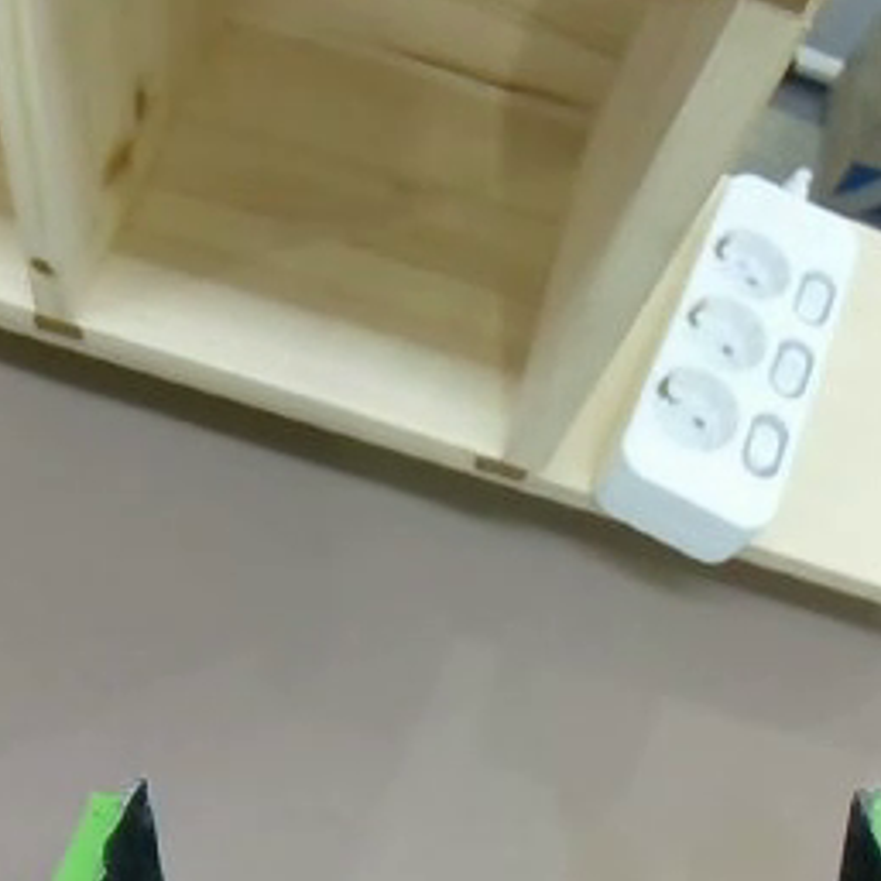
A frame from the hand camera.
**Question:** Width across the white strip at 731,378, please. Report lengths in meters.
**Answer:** 0.068

